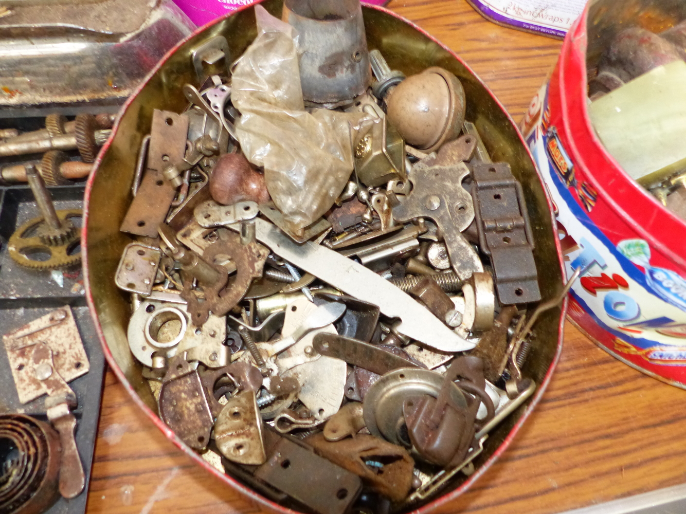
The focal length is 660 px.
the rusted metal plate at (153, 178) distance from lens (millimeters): 321
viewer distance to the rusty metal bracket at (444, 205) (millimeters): 313
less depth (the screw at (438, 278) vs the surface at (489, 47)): screw at (438, 278)
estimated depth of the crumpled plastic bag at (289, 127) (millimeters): 308
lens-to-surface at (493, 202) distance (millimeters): 307
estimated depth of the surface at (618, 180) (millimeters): 263
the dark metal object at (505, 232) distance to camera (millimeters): 305
